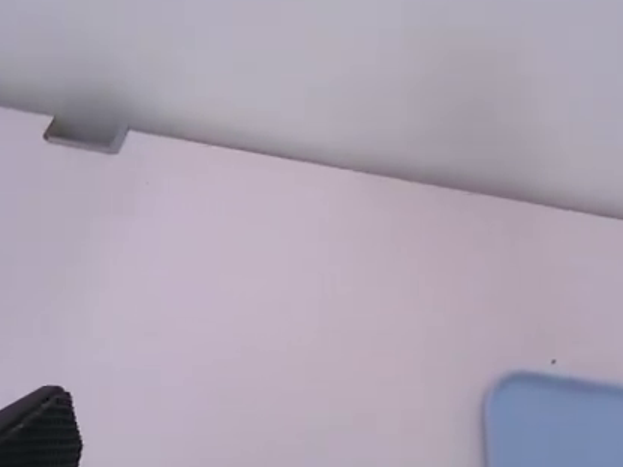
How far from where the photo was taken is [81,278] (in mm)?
446

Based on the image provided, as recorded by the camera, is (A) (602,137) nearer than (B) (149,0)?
No

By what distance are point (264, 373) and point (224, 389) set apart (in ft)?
0.10

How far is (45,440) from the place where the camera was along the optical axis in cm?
9.1

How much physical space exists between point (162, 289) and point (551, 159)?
36.0 cm

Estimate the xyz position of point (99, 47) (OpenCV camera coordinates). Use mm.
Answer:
(-177, -156, 498)

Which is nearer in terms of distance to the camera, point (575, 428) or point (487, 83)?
point (575, 428)

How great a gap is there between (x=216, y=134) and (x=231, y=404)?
0.26 meters

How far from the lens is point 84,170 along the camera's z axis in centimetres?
50.6

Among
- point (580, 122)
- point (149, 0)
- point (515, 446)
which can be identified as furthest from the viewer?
point (580, 122)

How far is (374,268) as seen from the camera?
1.591 feet

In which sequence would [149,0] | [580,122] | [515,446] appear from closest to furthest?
[515,446], [149,0], [580,122]

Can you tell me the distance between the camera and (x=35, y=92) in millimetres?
547

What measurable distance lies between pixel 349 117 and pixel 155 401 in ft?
0.92

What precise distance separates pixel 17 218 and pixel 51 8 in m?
0.17

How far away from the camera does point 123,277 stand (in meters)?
0.45

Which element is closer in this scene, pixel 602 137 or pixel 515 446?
pixel 515 446

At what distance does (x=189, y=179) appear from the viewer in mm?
516

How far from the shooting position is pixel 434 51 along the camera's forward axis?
0.46 metres

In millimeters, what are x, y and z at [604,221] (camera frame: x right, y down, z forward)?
(283, -11, 550)

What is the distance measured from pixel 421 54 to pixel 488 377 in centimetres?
25.6

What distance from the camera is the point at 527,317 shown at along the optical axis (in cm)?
47.4

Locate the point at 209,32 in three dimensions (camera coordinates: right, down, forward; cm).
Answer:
(-8.2, -16.2, 47.1)
